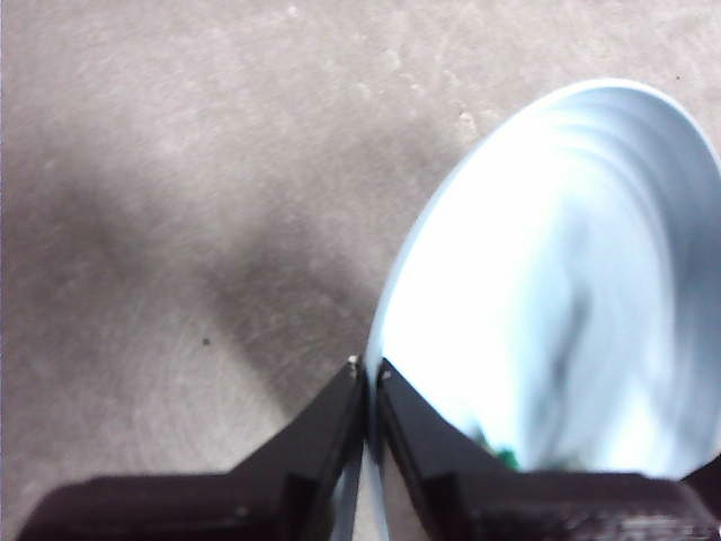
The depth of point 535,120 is 16 centimeters.
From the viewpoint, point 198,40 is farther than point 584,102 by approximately 14 centimeters.
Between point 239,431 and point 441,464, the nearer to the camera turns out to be point 441,464.
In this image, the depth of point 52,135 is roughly 25 centimeters.
